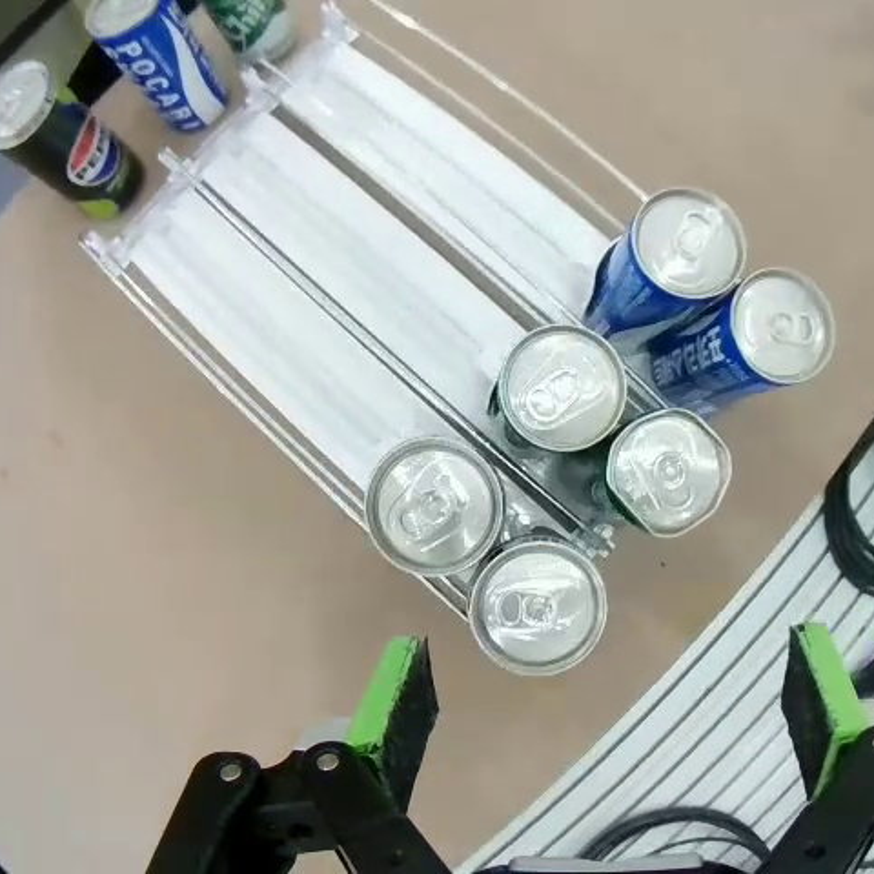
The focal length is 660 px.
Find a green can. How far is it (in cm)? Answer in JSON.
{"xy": [259, 31], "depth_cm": 36.0}
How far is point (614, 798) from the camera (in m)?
0.544
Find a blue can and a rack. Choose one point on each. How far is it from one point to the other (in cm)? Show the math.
Blue can: pixel (769, 337), depth ≈ 26.6 cm
Rack: pixel (348, 259), depth ≈ 39.1 cm
Offset in the image plane ≈ 22.2 cm
Depth offset = 39.1 - 26.6 = 12.5 cm
Straight-line distance = sqrt(offset in the image plane^2 + depth offset^2) = sqrt(22.2^2 + 12.5^2) = 25.5 cm
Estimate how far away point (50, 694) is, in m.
0.379
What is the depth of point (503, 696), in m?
0.395
